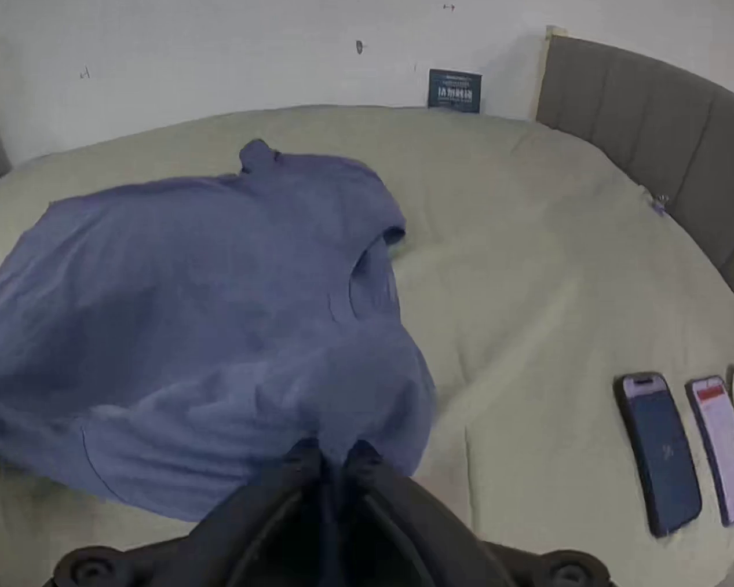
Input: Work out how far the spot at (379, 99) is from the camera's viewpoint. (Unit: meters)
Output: Around 0.937 m
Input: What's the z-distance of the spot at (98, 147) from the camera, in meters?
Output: Around 0.777 m
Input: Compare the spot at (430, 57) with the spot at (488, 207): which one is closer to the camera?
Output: The spot at (488, 207)
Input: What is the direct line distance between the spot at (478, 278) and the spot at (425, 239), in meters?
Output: Around 0.077 m
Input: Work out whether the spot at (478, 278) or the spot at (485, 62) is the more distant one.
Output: The spot at (485, 62)
